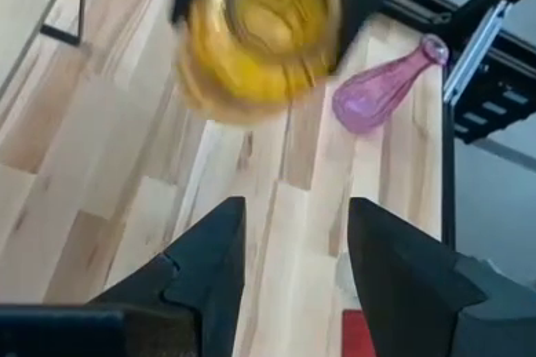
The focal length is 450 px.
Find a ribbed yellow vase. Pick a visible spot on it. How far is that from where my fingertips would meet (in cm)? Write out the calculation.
Where the fingertips would meet: pixel (303, 218), depth ≈ 11.0 cm
Ribbed yellow vase: pixel (256, 54), depth ≈ 14.6 cm
Forward = object depth - fingertip depth = 14.6 - 11.0 = 3.6 cm
Right of the fingertips ≈ -1.2 cm
Down from the fingertips ≈ -4.7 cm
Straight-line distance = sqrt(forward^2 + right^2 + down^2) = sqrt(3.6^2 + (-1.2)^2 + (-4.7)^2) = 6.0 cm
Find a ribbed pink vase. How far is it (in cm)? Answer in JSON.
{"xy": [367, 97], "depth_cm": 52.3}
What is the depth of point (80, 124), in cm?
42.4
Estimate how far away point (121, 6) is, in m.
0.490
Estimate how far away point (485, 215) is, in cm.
169.8
